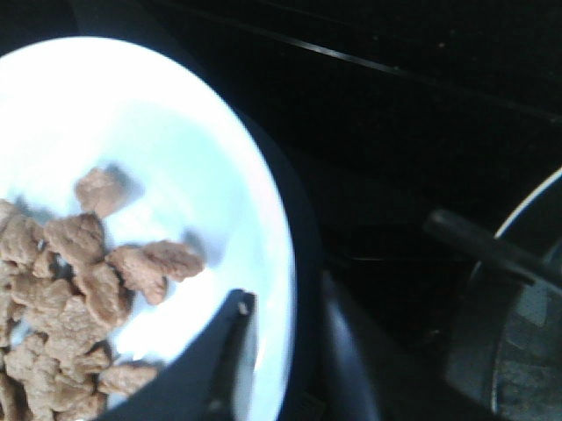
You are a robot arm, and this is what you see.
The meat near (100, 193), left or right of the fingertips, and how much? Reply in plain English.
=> The arm's lateral step to align the jaws with the meat near (100, 193) is 7.2 centimeters to the left.
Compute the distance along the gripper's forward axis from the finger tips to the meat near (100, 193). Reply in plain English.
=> Counting only the direction the gripper points, the meat near (100, 193) is ahead of the jaw tips by 5.9 centimeters.
